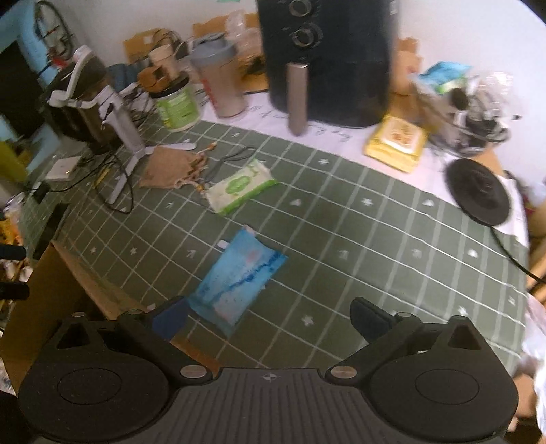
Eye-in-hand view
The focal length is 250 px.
Q1. What distance separates the spot at (x=405, y=62) from the camera? In centimeters, please. Format: JSON
A1. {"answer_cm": 43.7}

Q2. what depth is the spot at (x=301, y=191) at
In centimeters, please. Format: JSON
A2. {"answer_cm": 39.5}

Q3. I need to know which is nearer the camera, the spot at (x=428, y=397) or the spot at (x=287, y=183). Format: JSON
A3. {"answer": "spot at (x=428, y=397)"}

Q4. Identify whichever of the spot at (x=116, y=223) and the spot at (x=137, y=301) lies farther from the camera. Format: JSON
A4. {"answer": "spot at (x=116, y=223)"}

Q5. At what distance from the camera does the spot at (x=291, y=218) appear? In centimeters, please. Format: JSON
A5. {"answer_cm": 37.2}

